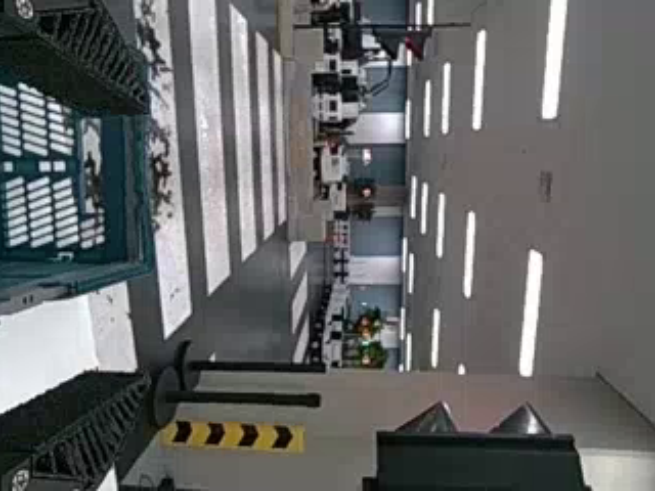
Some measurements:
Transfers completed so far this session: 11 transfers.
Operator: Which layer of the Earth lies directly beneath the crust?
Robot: The mantle.
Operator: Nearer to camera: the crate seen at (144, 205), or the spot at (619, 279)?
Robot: The crate seen at (144, 205).
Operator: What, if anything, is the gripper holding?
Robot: Nothing; its jaws are open.
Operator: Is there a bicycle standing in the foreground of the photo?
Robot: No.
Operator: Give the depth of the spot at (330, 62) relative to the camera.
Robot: 28 feet.
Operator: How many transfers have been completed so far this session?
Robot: 11 transfers
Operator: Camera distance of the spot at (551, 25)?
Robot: 12 feet.
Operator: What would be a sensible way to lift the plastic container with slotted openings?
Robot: Grip its rim firmly and keep it level.
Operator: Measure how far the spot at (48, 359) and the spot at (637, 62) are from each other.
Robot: 11 feet.
